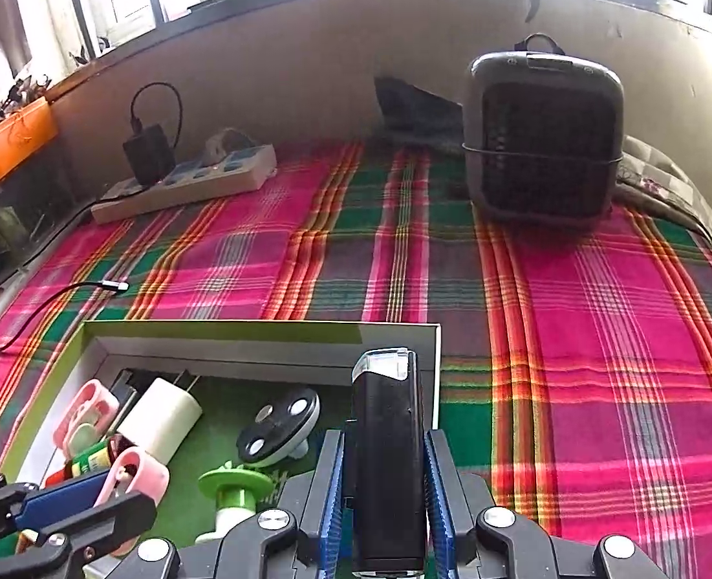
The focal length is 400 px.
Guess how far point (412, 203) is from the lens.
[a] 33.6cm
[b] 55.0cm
a

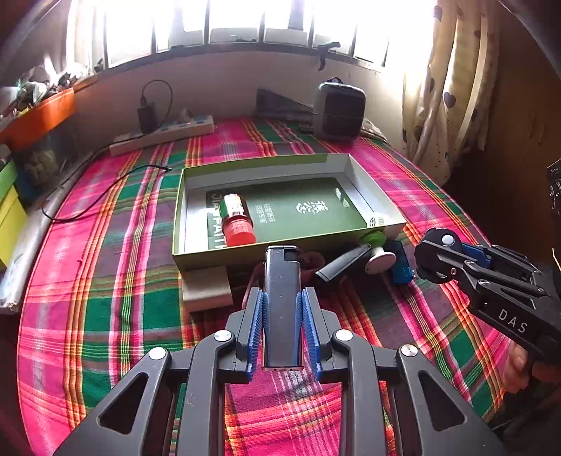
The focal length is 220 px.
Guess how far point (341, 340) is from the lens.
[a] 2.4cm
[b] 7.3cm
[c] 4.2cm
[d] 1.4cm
b

